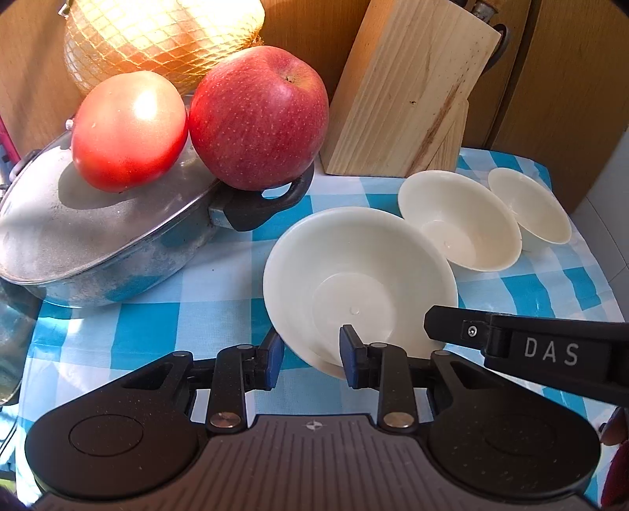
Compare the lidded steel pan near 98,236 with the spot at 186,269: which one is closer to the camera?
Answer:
lidded steel pan near 98,236
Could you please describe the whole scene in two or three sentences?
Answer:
A black gripper reaches over a surface covered with a blue and white checked cloth, where three white bowls are set out. To the left, a red apple and a tomato rest on a lidded metal pan, with something yellowish in a net behind them. A light wooden block stands at the back, in front of brown wooden panels.
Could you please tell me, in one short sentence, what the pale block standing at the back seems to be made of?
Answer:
It seems to be made of wood.
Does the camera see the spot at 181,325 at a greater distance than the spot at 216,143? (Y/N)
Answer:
Y.
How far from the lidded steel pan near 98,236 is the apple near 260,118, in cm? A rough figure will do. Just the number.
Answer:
11
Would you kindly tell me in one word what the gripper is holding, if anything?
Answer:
Nothing
